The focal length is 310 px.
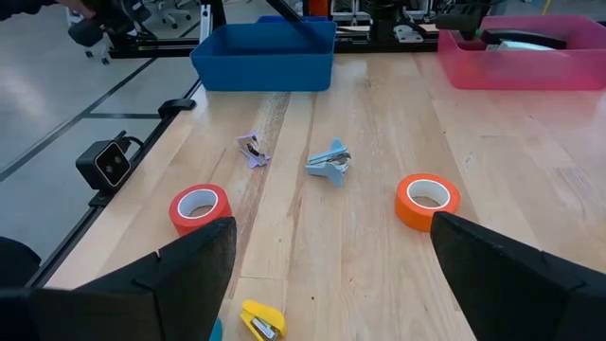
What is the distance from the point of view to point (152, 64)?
2.93 metres

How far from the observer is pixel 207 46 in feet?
1.94

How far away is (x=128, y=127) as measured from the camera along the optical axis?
2.07m

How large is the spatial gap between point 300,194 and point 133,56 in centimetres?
63.8

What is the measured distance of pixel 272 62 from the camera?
1.691 ft

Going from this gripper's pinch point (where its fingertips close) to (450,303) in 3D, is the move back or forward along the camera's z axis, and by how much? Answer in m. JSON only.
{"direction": "forward", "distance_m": 0.143}

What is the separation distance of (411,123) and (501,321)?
1.343 ft

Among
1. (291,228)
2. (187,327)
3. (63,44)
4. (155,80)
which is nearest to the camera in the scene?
(187,327)

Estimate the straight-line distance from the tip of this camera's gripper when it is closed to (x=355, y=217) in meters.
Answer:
0.22

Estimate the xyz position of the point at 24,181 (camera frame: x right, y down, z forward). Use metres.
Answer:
(-1.563, 0.051, 1.687)

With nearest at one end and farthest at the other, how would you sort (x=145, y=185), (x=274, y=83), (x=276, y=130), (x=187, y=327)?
(x=187, y=327), (x=145, y=185), (x=276, y=130), (x=274, y=83)

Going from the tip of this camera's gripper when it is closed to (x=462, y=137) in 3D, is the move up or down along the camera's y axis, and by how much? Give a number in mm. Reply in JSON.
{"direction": "up", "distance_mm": 66}

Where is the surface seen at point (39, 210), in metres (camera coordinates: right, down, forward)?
(-1.320, 0.192, 1.505)

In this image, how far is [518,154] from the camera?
0.39m

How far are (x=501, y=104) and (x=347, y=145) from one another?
0.870 ft

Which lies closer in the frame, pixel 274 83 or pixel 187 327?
pixel 187 327

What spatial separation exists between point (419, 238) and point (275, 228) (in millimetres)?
147

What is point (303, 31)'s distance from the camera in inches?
25.37

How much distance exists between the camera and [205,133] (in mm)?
466

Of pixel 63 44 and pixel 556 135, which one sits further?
pixel 63 44

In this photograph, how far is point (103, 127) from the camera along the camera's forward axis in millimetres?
2092

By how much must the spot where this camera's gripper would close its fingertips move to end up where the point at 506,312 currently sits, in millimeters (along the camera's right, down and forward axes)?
(37, 15, -37)

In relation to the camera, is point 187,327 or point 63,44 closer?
point 187,327

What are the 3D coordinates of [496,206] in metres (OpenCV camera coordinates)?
(0.205, 0.037, 0.325)

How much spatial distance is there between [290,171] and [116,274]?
32.7cm

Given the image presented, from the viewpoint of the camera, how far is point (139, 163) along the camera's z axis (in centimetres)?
42.0

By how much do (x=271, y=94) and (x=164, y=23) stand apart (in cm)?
382.0
